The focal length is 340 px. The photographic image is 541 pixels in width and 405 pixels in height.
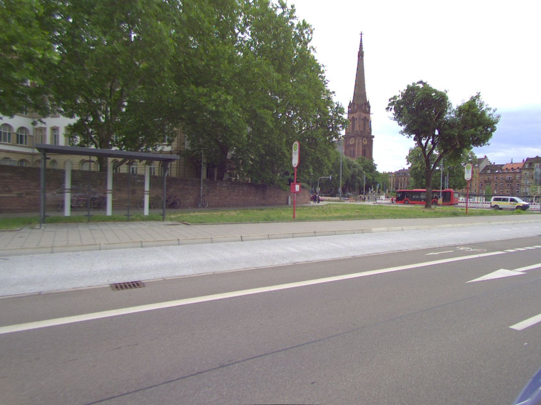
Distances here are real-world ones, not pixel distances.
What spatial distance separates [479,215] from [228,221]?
18.1 meters

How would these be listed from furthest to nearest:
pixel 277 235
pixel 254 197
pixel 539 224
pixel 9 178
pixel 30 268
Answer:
pixel 254 197 > pixel 539 224 > pixel 9 178 > pixel 277 235 > pixel 30 268

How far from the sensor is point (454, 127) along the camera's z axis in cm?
2684

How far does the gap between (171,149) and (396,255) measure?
38041mm

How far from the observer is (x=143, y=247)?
917 centimetres

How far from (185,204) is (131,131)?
6469 mm

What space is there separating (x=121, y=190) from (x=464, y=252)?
19.4m

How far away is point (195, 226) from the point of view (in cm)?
1251

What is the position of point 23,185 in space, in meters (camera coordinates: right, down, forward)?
(-12.44, -0.82, 17.41)

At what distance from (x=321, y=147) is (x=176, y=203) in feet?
64.5

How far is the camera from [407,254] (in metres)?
9.13

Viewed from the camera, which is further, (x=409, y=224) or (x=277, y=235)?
(x=409, y=224)

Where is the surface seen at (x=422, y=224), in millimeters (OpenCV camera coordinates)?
(7339, 1015, 15955)

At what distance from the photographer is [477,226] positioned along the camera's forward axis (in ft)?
57.2

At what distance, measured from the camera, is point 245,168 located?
30.8 metres

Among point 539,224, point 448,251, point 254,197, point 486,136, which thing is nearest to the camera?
point 448,251

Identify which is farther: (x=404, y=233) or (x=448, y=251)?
(x=404, y=233)

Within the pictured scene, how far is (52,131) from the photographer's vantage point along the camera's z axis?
166ft

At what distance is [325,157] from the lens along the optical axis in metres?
37.4

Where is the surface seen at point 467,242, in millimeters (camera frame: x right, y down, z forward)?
(7182, 1408, 12010)

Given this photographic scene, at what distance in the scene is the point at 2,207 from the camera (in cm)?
1682

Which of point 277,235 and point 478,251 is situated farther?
point 277,235

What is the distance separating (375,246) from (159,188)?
17557 millimetres
